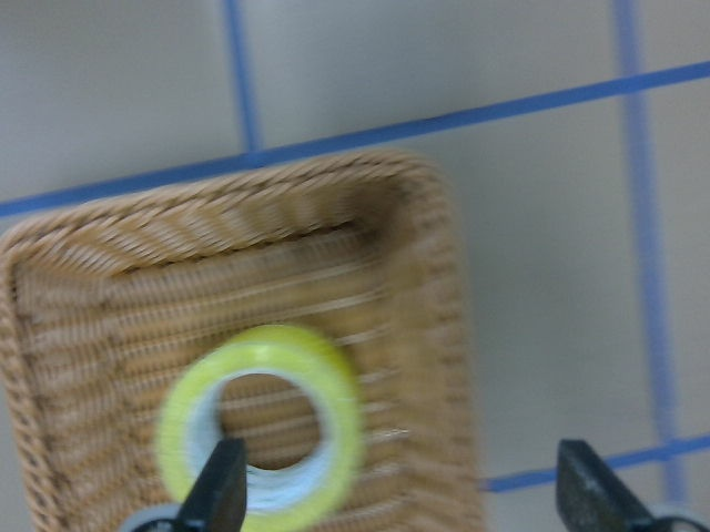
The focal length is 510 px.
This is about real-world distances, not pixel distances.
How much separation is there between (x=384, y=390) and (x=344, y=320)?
0.169ft

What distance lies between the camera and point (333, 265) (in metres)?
0.323

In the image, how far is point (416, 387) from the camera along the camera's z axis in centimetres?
30.8

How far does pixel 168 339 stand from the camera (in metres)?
0.320

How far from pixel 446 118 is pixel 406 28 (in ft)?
0.205

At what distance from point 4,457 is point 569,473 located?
1.169ft

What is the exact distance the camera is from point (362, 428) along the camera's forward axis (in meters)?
0.330

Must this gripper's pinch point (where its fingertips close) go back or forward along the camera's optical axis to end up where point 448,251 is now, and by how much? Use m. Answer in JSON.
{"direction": "forward", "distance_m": 0.107}

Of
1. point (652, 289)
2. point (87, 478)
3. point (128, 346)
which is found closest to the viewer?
point (87, 478)

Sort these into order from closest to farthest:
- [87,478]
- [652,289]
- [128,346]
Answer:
[87,478]
[128,346]
[652,289]

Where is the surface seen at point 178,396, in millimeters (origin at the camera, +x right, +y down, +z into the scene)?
(-103, 74, 289)

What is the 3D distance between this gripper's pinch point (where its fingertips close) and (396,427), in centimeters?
17.6

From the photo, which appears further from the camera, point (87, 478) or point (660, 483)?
point (660, 483)

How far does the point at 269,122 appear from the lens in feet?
1.077

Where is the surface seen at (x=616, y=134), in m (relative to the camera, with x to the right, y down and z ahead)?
(0.166, -0.084, 0.331)

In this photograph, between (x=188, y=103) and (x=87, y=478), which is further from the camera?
(x=188, y=103)

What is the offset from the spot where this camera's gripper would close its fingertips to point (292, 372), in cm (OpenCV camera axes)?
(-5.0, 0.2, 12.7)

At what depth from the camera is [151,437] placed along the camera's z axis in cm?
32.2

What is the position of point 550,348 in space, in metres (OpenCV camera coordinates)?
(0.126, 0.055, 0.340)

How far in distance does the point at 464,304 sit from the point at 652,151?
15.7cm

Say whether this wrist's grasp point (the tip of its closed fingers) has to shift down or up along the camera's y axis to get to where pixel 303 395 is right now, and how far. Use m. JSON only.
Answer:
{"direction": "down", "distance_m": 0.025}

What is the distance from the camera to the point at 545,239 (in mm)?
336

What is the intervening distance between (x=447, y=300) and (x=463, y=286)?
72 mm

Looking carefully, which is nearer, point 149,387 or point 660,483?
point 149,387

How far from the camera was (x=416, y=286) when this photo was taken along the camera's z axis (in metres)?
0.290

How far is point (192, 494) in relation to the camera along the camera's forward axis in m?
0.117

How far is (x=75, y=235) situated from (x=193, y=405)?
4.35 inches
